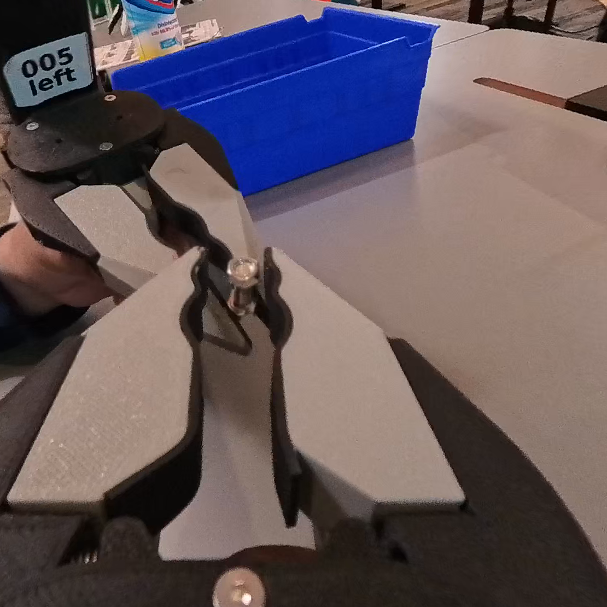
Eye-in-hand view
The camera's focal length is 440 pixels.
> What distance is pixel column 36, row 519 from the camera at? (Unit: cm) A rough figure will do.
6 centimetres
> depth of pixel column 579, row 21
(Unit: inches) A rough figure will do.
124 inches
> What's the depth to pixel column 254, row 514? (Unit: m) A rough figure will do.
0.21 metres
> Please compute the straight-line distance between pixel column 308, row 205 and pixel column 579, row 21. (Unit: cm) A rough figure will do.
370 centimetres
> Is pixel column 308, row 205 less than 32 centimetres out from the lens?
no
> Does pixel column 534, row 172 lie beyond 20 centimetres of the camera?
yes
